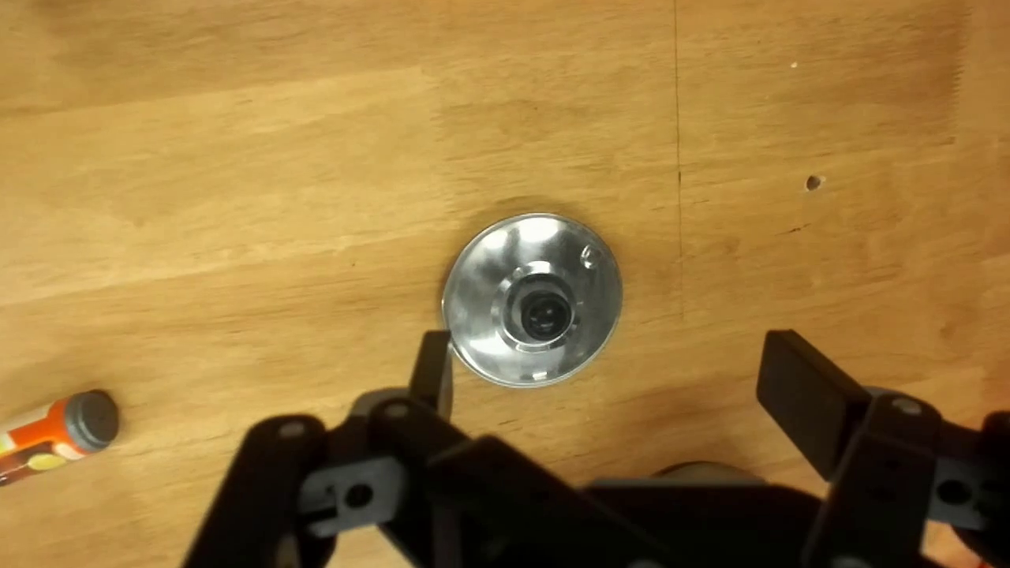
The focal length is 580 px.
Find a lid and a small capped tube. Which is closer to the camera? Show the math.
Lid: pixel (532, 300), depth ≈ 30.1 cm
Small capped tube: pixel (55, 436), depth ≈ 26.3 cm
Compare the depths: 26.3 < 30.1
Closer: small capped tube
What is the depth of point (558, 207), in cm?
30.2
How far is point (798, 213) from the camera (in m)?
0.326
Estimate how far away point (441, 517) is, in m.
0.095
